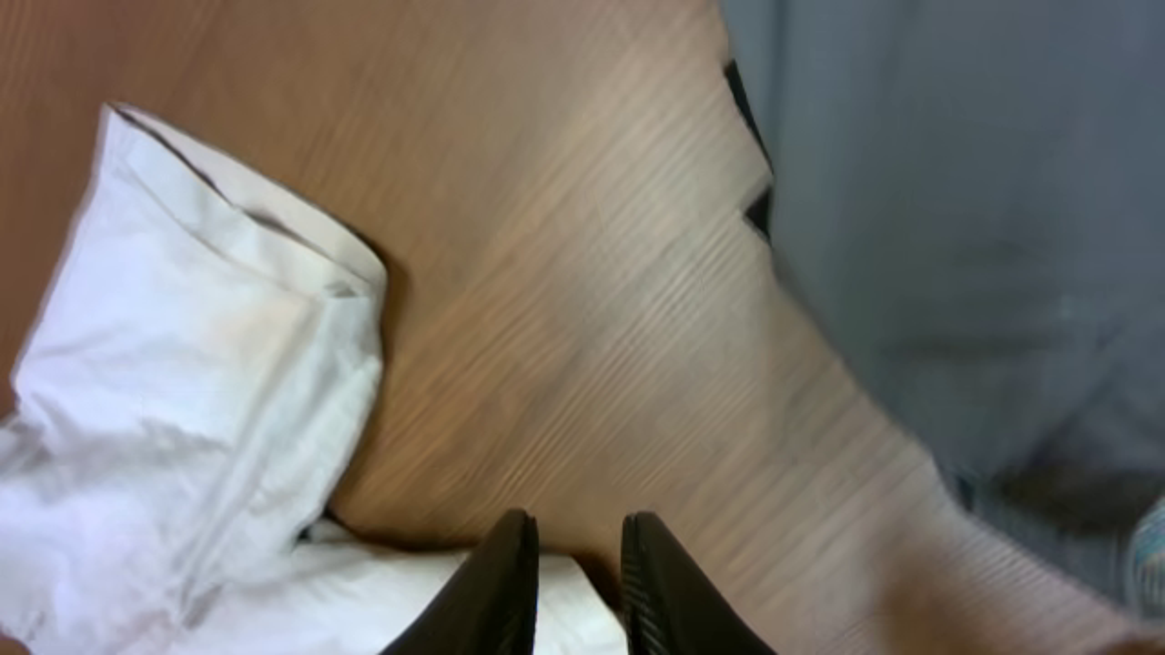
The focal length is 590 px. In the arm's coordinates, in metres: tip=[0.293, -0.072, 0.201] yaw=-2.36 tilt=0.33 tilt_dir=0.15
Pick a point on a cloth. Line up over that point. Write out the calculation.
Cloth: at (195, 379)
Spot straight below the gripper: (693, 301)
Error right in the picture ≈ -0.333 m
Error up in the picture ≈ -0.076 m
Picture right, in the arm's axes = (cos(yaw), sin(yaw)) = (cos(-2.36), sin(-2.36)) = (-0.710, -0.704)
Picture up, in the arm's axes = (-sin(yaw), cos(yaw)) = (0.704, -0.710)
Move = error right · picture right + error up · picture up = -0.333 · (-0.710, -0.704) + (-0.076) · (0.704, -0.710) = (0.183, 0.288) m
Target = tip + move = (0.293, -0.072) + (0.183, 0.288) = (0.476, 0.216) m
Distance to move = √(0.183² + 0.288²) = 0.341 m
Lined up to begin with (within 0.02 m)? 0.341 ≥ 0.02, so no
